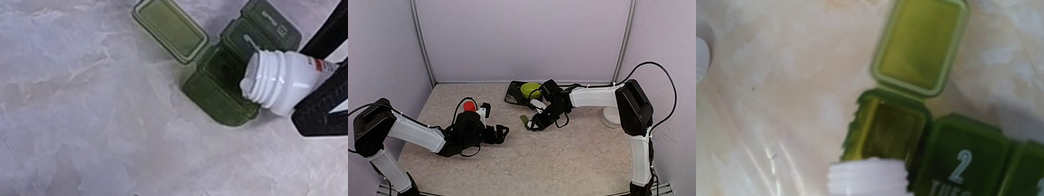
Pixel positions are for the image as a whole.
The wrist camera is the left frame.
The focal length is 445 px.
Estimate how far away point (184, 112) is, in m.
0.231
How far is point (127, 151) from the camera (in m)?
0.207
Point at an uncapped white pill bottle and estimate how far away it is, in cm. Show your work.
Location: (282, 80)
Endpoints: (276, 114), (296, 53)
Size in pixels = √((296 − 276)² + (114 − 53)²) = 64 px
Actual size ≈ 3.1 cm
Depth = focal length × actual size / size in pixels = 445 × 3.1 / 64 = 21.6 cm
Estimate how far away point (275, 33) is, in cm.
24.7
